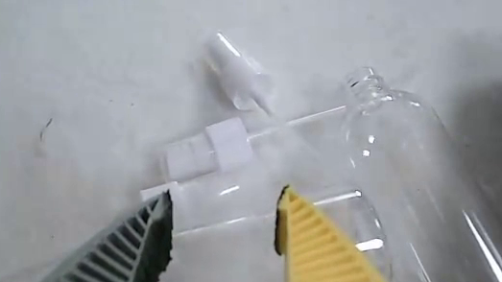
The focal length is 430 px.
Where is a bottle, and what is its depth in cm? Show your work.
Location: (442, 230)
Edges: (379, 218), (475, 182)
Size in pixels = √((475 − 379)² + (218 − 182)²) = 103 px
Actual size ≈ 4.8 cm
Depth = focal length × actual size / size in pixels = 430 × 4.8 / 103 = 20.0 cm
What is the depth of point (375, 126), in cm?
21.5
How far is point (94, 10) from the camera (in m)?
0.28
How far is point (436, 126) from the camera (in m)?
0.21
